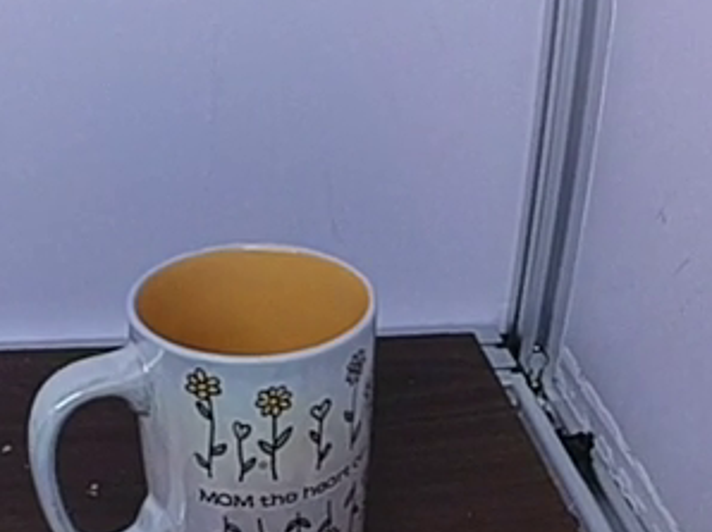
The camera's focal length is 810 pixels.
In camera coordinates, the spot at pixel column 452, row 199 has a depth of 0.505 metres.
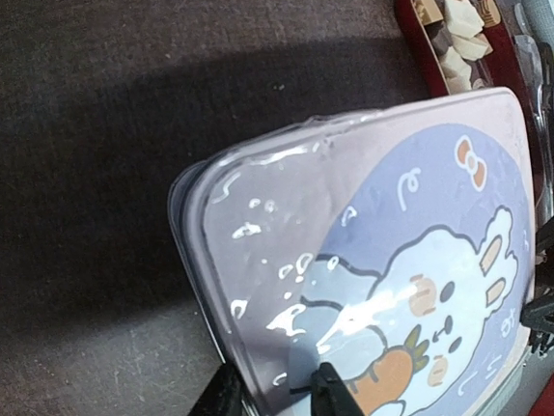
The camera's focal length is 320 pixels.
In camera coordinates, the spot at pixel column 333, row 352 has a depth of 0.092 metres.
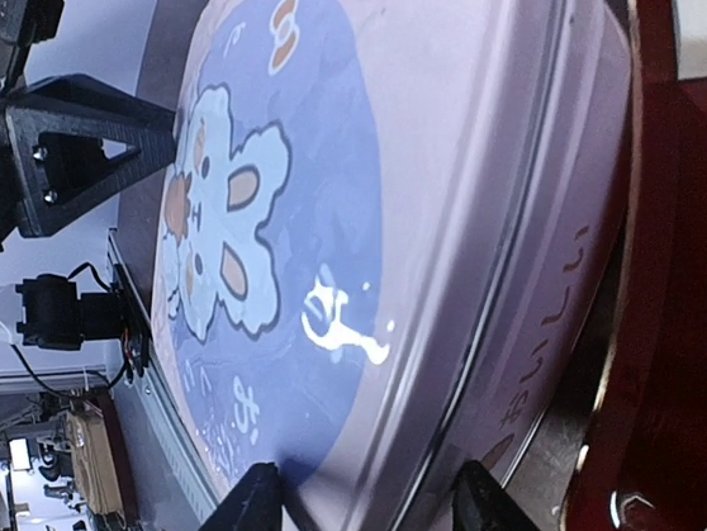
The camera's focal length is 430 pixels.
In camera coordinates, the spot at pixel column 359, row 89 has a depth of 0.072 metres.
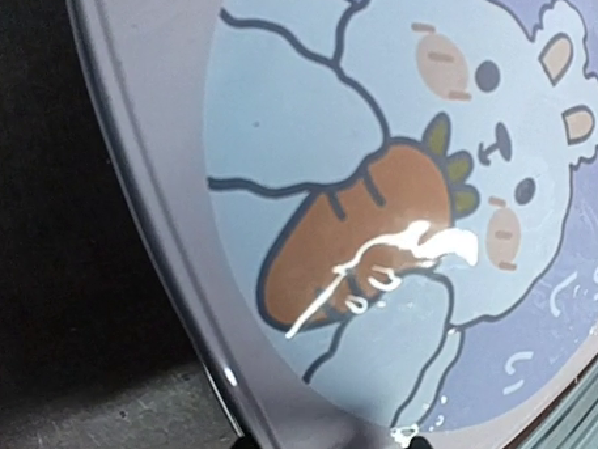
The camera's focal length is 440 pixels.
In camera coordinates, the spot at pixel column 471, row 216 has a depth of 0.098 metres.
